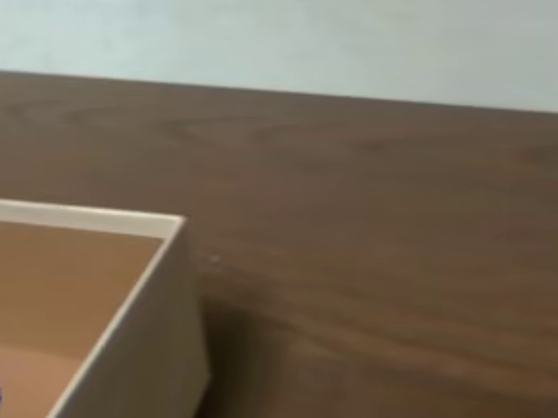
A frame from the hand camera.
> The point at (424, 397) is it farther from camera than the point at (449, 139)? (yes/no)
No.
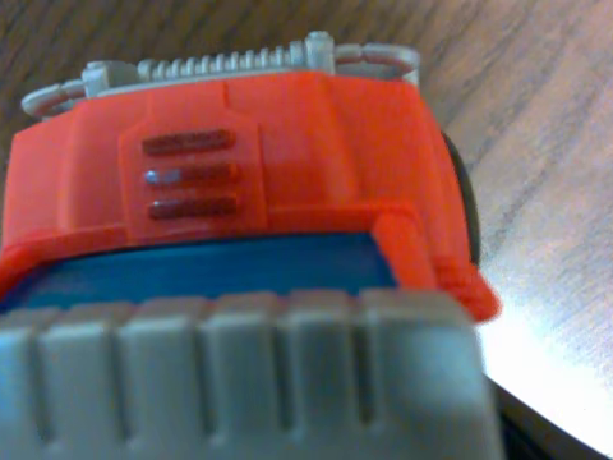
> The point at (106, 231) is it farther from camera than the point at (577, 219)? (yes/no)
No.
